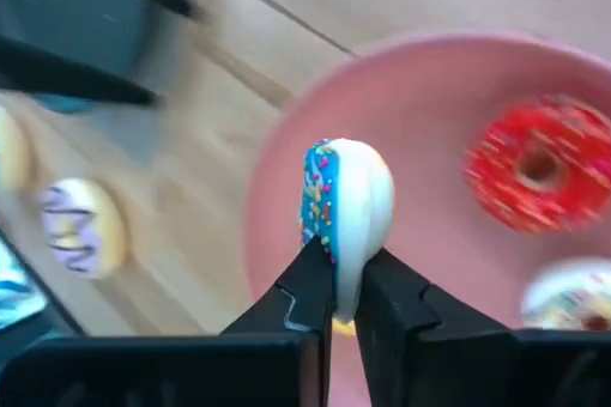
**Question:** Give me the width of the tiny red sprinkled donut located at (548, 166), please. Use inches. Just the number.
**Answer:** 1.8

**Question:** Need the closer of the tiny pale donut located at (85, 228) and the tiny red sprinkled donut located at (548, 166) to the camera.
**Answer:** tiny red sprinkled donut

